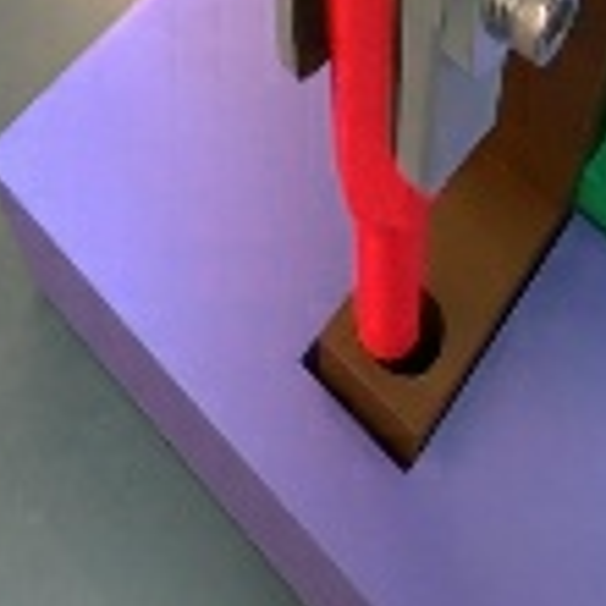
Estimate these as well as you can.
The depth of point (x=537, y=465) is 20.3 cm.
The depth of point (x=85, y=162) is 23.7 cm.
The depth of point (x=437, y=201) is 22.0 cm.
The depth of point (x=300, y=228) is 22.8 cm.
